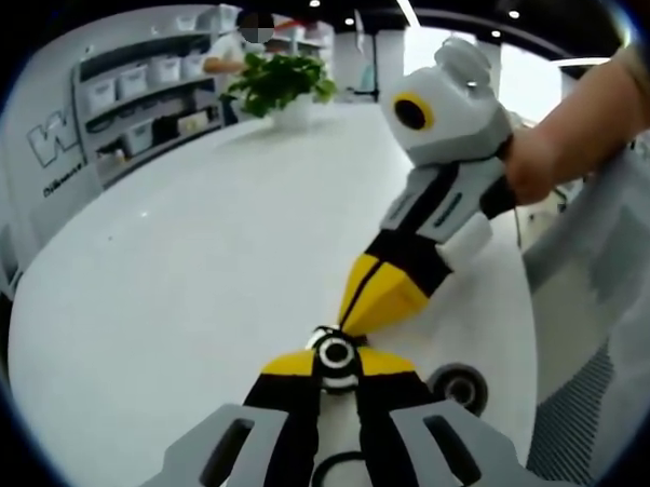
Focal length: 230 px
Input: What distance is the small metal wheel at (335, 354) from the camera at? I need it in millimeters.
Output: about 121 millimeters
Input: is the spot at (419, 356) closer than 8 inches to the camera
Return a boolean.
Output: true
